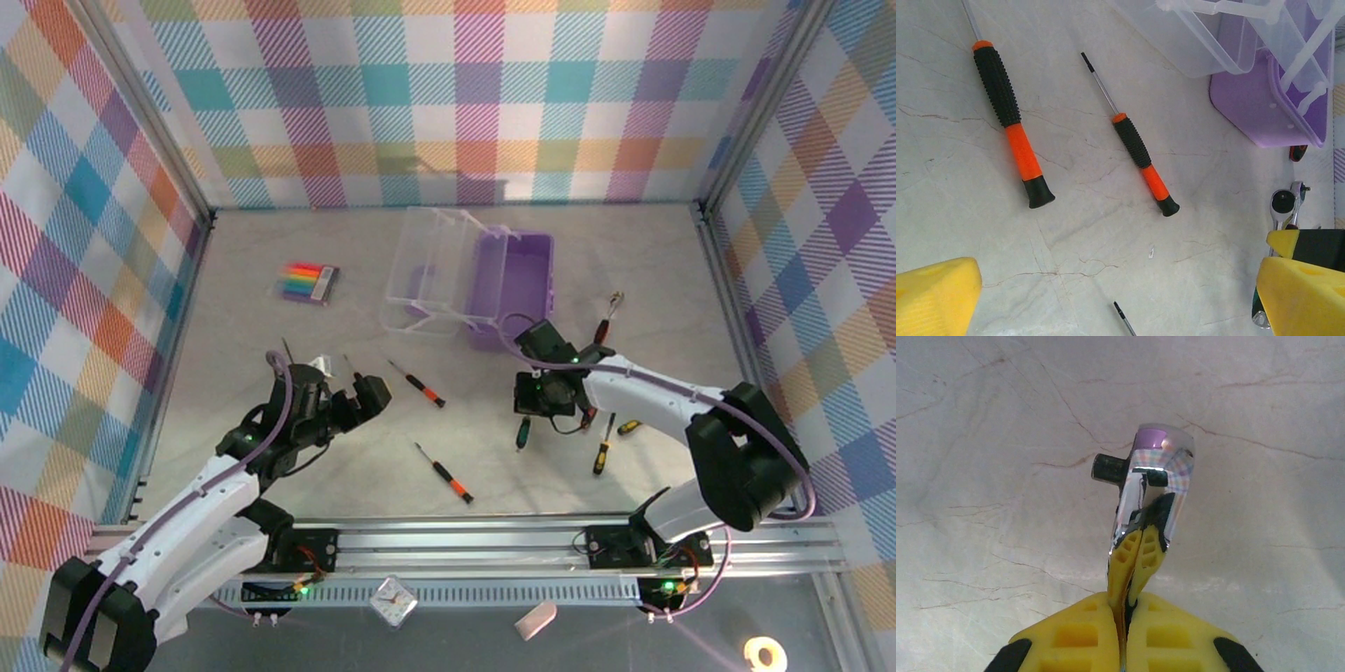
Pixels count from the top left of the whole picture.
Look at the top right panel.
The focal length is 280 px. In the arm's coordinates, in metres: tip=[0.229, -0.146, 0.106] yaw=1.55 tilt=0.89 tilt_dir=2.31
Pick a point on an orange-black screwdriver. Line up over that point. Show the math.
Orange-black screwdriver: pixel (1138, 151)
Where the gripper would land: (1015, 243)
Gap right in the image ≈ 0.089 m
Gap up in the image ≈ 0.063 m
Image right, in the arm's axes = (cos(yaw), sin(yaw)) = (cos(1.55), sin(1.55)) = (0.021, 1.000)
Image up, in the arm's axes = (-sin(yaw), cos(yaw)) = (-1.000, 0.021)
Move = gap right × image right + gap up × image up = 0.089 × (0.021, 1.000) + 0.063 × (-1.000, 0.021) = (-0.061, 0.090) m
Target = tip + move = (0.229, -0.146) + (-0.061, 0.090) = (0.168, -0.056) m
Length of the move = √((-0.061)² + 0.090²) = 0.109 m
Lined up before the move (within 0.02 m)? 0.109 ≥ 0.02, so no
